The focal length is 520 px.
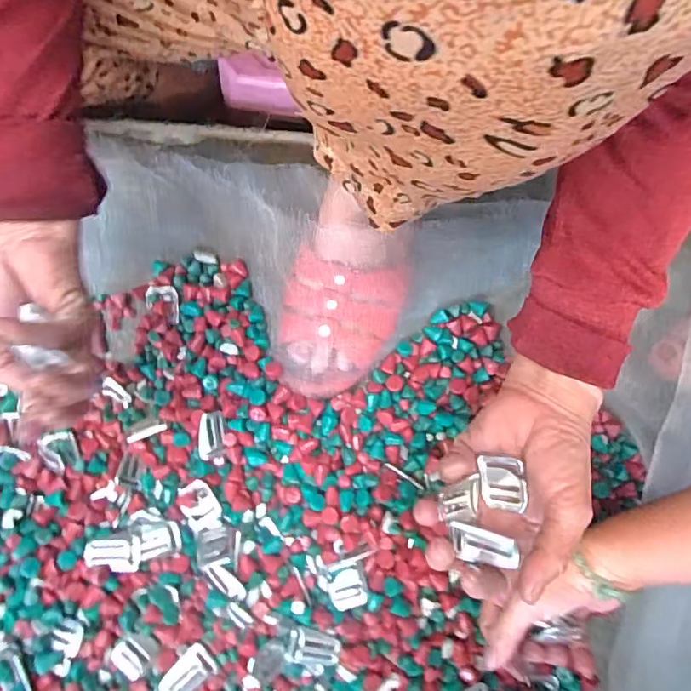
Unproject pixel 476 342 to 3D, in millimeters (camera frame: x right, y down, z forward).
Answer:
(117, -3, 463)

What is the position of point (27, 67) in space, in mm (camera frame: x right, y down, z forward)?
(-180, -157, 293)

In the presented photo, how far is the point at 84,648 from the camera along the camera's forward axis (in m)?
0.388

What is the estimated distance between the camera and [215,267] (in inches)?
18.85

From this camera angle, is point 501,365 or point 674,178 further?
point 501,365

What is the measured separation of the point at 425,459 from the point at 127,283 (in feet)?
1.025

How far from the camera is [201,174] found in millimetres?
470

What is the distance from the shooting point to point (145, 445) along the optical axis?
0.451 m

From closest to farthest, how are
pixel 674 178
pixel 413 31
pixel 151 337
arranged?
pixel 413 31
pixel 674 178
pixel 151 337

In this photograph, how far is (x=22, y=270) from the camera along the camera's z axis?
322 millimetres

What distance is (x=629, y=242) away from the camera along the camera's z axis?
0.283m

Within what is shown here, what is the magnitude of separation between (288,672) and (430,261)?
35.0 cm

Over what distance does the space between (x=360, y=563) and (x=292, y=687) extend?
0.105 metres

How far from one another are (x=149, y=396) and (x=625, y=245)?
15.41 inches

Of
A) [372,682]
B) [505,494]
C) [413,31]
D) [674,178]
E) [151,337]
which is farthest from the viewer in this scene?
[151,337]

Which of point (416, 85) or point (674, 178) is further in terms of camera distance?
point (674, 178)

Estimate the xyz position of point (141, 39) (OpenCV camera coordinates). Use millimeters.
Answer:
(-162, -244, 413)

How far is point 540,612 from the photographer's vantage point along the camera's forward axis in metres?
0.347

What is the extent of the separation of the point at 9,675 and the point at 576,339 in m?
0.446

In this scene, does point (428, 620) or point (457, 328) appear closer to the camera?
point (428, 620)

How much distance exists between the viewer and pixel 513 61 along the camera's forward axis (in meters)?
0.104

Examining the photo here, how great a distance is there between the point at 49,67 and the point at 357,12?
27.7cm

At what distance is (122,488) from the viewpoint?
17.63 inches
